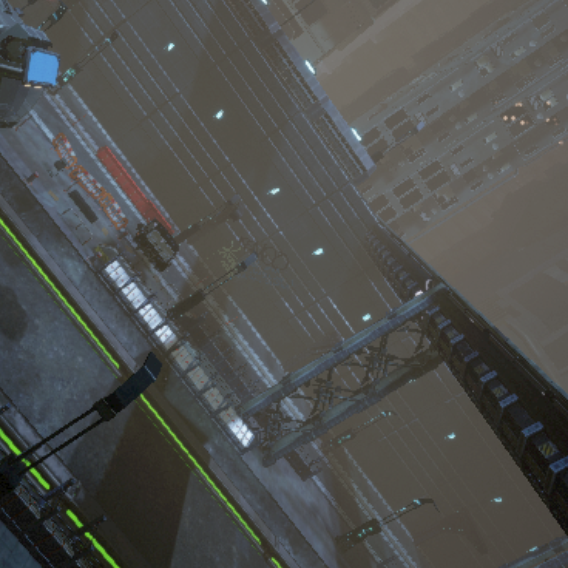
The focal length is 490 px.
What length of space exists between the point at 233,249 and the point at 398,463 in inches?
841

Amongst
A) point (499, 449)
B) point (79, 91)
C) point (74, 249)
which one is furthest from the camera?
point (499, 449)

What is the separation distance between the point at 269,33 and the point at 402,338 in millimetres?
24055

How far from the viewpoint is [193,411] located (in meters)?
23.2

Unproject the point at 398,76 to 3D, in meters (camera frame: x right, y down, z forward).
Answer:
(14.31, -26.32, 60.57)

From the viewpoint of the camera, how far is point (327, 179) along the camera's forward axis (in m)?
34.4

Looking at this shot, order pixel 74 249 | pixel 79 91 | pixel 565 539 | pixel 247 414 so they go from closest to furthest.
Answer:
pixel 74 249 → pixel 247 414 → pixel 565 539 → pixel 79 91

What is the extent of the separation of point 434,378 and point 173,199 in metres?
23.6

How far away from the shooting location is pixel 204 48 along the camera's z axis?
102 ft

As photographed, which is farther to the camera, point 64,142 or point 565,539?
point 565,539

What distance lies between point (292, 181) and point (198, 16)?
12902mm

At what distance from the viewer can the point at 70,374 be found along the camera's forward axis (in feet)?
58.6

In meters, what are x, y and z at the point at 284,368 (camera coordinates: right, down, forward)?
(-0.17, 5.99, 38.75)

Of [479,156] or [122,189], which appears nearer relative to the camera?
[122,189]

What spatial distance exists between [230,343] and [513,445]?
18.8m

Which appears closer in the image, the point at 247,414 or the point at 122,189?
the point at 247,414

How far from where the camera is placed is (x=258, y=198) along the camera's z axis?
3509 centimetres

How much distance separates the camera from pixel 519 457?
48.8 feet

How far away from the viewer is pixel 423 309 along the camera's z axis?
23241mm

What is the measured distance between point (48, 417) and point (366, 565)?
22.5m

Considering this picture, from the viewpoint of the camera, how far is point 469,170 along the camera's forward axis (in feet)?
165

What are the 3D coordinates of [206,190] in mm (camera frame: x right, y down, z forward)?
(-5663, -6805, 34360)

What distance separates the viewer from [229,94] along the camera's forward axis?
32129 mm
